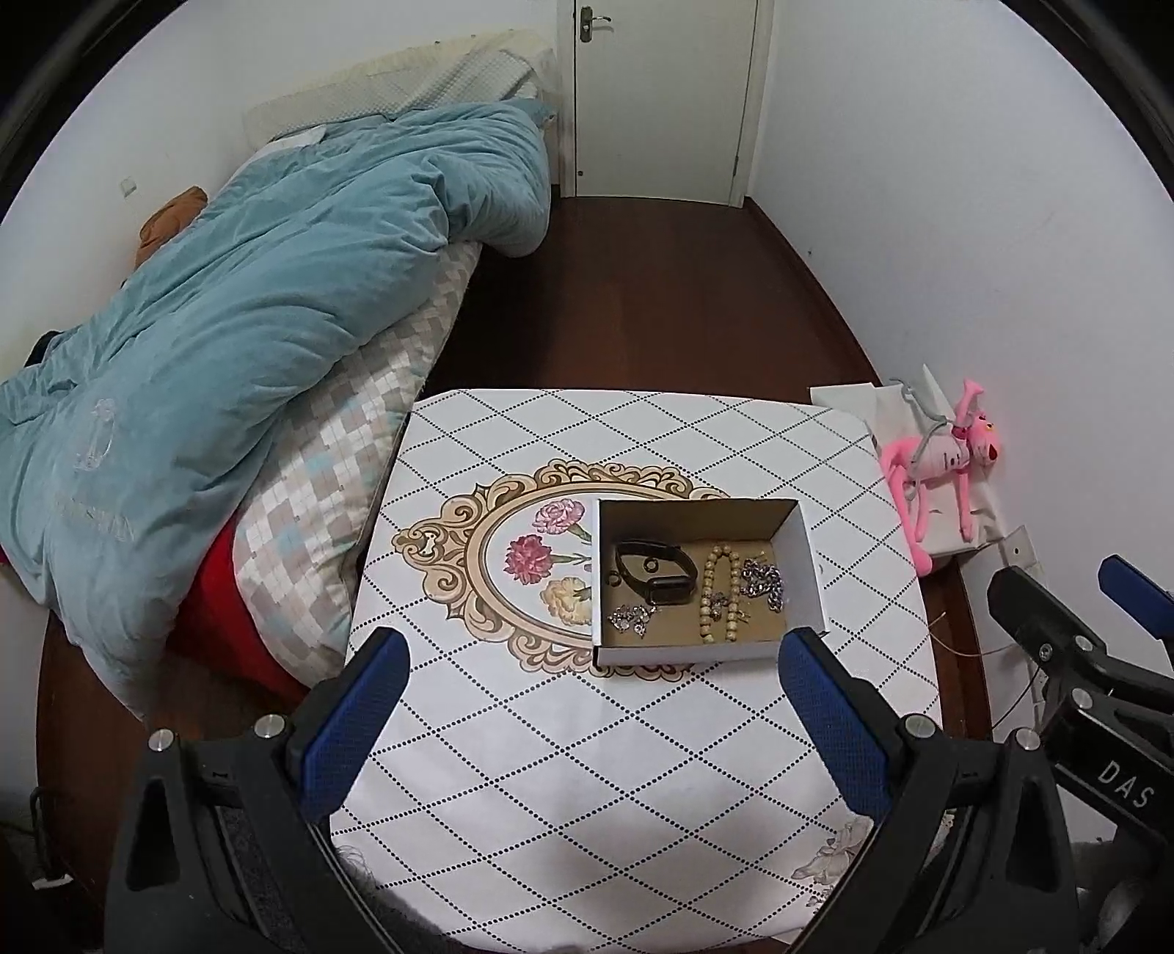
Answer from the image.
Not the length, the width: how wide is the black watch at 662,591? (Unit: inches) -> 2.7in.
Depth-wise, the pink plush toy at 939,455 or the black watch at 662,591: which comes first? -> The black watch.
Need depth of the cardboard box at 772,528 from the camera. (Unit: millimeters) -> 391mm.
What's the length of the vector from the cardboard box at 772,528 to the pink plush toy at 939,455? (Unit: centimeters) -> 62.0cm.
